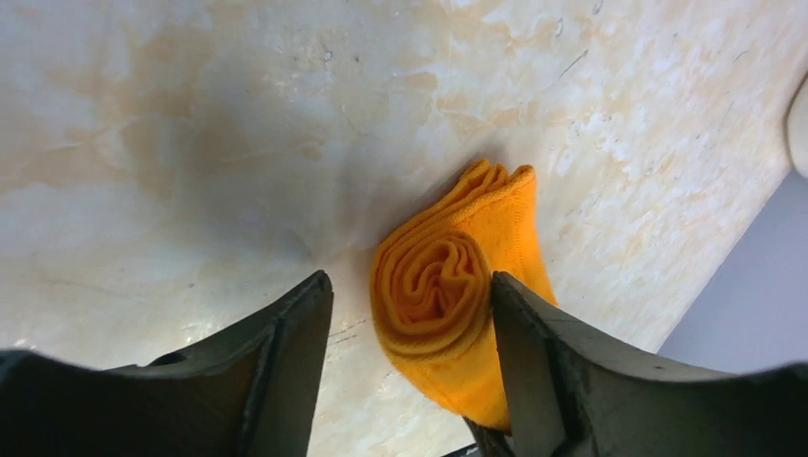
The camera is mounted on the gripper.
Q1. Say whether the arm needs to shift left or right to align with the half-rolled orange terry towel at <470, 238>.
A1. right

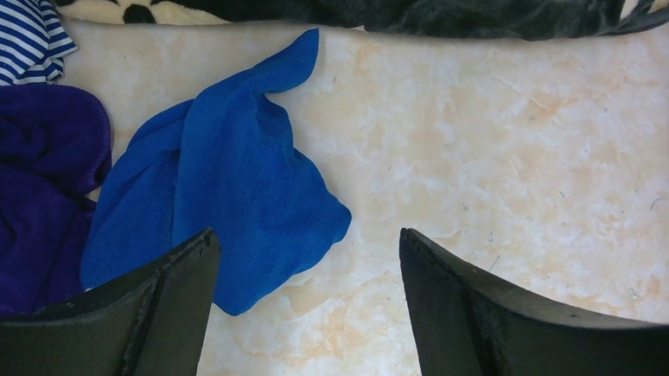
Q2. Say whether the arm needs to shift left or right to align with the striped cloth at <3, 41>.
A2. left

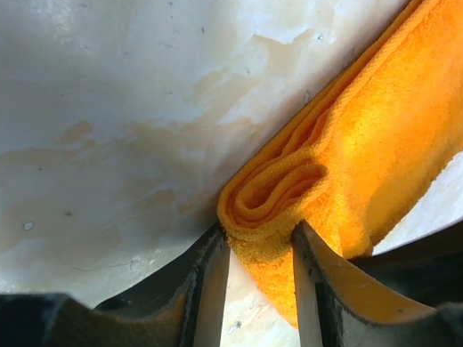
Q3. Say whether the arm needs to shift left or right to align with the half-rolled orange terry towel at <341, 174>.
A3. right

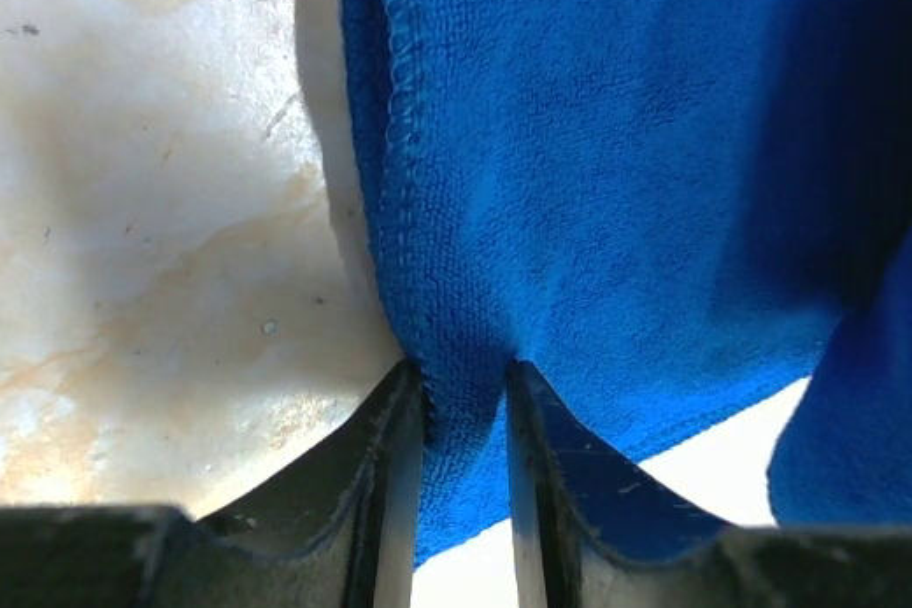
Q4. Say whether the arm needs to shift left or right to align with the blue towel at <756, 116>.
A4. right

